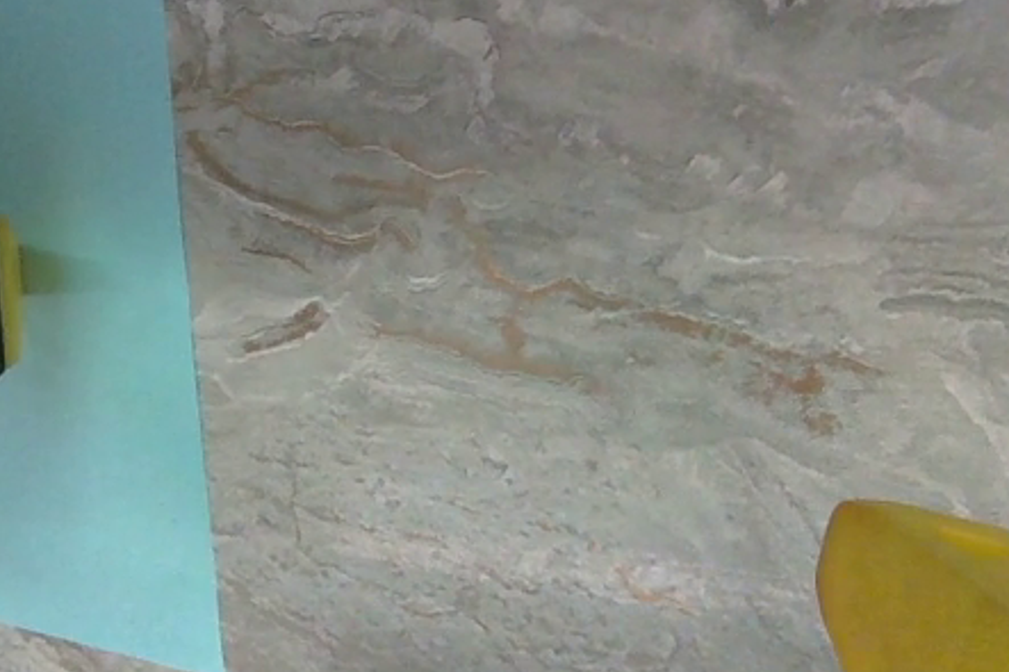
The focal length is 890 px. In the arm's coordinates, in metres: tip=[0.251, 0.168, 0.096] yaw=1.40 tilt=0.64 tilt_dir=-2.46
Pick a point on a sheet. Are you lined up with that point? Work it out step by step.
Sheet: pixel (78, 445)
Spot straight below the gripper: (600, 387)
Gap right in the picture ≈ -0.136 m
Gap up in the picture ≈ -0.028 m
Picture right, in the arm's axes = (cos(yaw), sin(yaw)) = (cos(1.40), sin(1.40)) = (0.170, 0.985)
Picture up, in the arm's axes = (-sin(yaw), cos(yaw)) = (-0.985, 0.170)
Move = gap right · picture right + gap up · picture up = -0.136 · (0.170, 0.985) + (-0.028) · (-0.985, 0.170) = (0.004, -0.139) m
Target = tip + move = (0.251, 0.168) + (0.004, -0.139) = (0.255, 0.029) m
Distance to move = √(0.004² + (-0.139)²) = 0.139 m
Lined up (within 0.02 m)? 0.139 ≥ 0.02, so no
